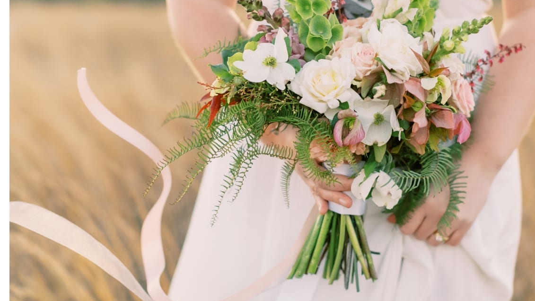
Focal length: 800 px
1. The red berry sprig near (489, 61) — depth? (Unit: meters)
0.973 meters
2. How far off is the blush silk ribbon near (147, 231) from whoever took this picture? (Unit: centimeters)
106.1 centimeters
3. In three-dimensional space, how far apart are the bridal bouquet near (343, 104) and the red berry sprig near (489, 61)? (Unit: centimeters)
19.6 centimeters
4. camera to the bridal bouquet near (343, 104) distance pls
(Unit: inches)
35.8 inches
